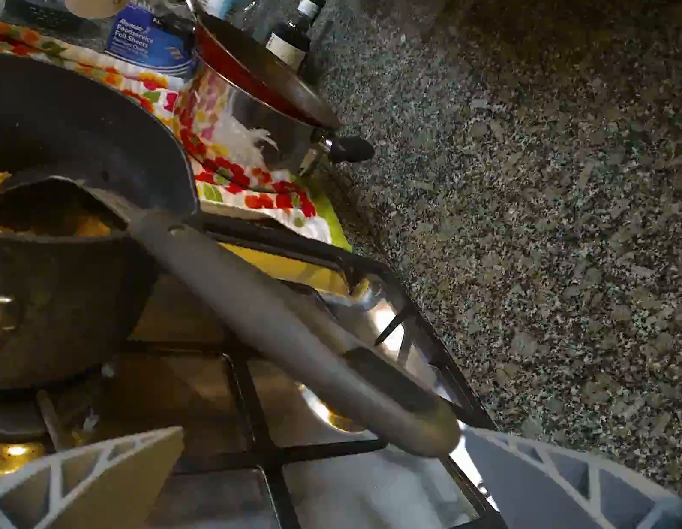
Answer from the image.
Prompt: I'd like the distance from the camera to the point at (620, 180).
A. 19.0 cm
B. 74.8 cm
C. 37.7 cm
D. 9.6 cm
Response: C

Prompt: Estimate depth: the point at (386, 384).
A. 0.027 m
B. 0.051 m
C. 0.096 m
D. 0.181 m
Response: C

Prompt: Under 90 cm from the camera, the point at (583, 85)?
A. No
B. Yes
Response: B

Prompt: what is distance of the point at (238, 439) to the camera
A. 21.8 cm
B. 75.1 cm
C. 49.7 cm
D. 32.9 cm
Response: A

